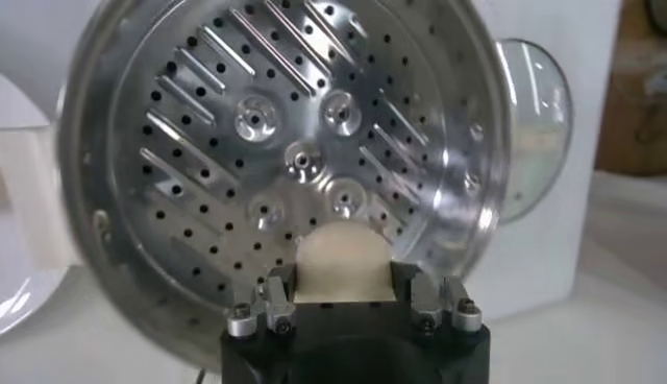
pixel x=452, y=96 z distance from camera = 30.0 centimetres.
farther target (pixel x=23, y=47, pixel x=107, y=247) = Pixel x=23, y=47.
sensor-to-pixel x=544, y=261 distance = 64.6 centimetres.
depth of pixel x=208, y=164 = 26.5 centimetres.
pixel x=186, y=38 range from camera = 23.7 centimetres.
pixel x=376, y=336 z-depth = 14.4 centimetres.
